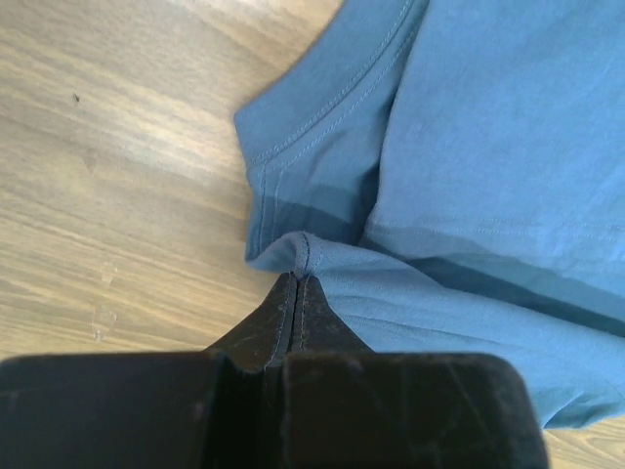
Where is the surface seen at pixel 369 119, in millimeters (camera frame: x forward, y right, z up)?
(167, 24, 53)

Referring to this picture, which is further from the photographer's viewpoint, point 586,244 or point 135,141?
point 586,244

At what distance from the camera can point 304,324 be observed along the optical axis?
9.3 cm

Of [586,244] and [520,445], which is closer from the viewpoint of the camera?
[520,445]

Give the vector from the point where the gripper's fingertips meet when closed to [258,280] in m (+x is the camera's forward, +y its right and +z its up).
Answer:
(0.057, -0.025, -0.006)

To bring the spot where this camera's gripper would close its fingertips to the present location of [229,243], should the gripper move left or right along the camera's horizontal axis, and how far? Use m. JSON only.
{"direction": "left", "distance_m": 0.038}

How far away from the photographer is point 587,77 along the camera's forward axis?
167mm

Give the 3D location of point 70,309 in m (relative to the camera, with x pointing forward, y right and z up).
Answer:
(0.203, -0.131, -0.037)

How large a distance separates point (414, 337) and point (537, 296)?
8.0 centimetres

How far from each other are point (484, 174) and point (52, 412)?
0.189 metres

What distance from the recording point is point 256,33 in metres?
0.153

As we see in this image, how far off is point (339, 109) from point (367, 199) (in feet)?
0.147

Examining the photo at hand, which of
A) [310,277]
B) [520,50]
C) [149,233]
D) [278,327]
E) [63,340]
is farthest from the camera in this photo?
[63,340]

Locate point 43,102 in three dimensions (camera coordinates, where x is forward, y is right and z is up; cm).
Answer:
(15.6, -11.2, 5.7)

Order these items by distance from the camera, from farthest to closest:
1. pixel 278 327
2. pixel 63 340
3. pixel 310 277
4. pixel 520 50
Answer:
pixel 63 340
pixel 520 50
pixel 310 277
pixel 278 327

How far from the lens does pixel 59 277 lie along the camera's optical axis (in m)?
0.194

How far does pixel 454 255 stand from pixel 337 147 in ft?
0.286

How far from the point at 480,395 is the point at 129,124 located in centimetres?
17.4

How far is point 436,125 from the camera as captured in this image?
0.168 metres

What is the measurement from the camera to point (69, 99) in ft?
0.514

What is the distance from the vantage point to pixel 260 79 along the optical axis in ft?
0.527

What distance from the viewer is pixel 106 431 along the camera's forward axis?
30mm

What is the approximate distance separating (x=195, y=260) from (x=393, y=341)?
0.115m

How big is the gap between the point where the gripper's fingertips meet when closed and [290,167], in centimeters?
5.4

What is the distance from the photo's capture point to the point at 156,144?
169 millimetres

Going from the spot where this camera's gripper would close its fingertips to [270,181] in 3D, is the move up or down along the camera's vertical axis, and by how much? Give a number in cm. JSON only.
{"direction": "up", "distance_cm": 4.3}

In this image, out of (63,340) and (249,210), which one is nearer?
(249,210)
